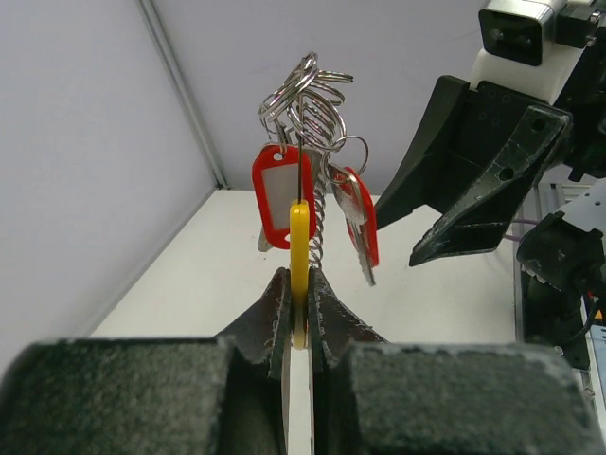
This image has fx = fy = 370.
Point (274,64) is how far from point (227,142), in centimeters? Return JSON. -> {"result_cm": 25.7}
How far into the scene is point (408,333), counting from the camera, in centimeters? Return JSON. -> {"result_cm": 54.8}
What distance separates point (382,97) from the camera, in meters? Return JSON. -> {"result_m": 0.726}
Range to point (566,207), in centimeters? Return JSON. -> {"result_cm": 45.9}
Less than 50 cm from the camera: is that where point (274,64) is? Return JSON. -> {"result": false}
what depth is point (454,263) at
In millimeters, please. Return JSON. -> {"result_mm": 628}
